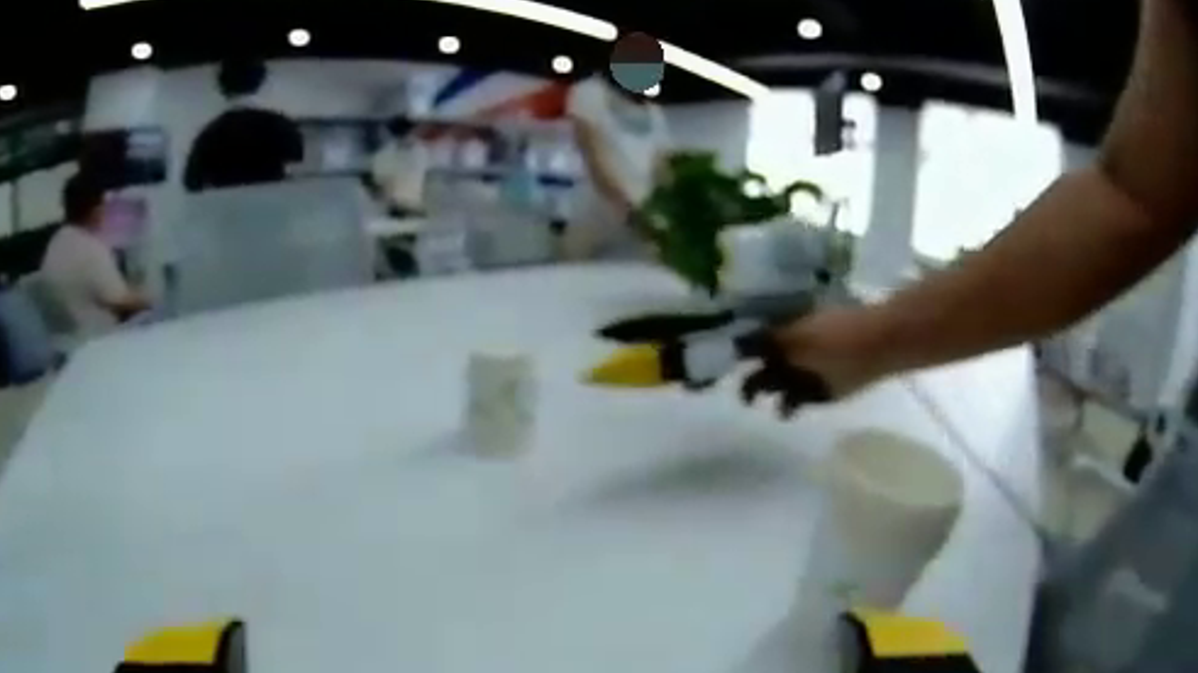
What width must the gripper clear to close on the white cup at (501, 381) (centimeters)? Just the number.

5.4

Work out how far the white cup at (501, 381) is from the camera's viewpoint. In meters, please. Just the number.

0.396

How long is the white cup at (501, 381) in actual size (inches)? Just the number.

3.2

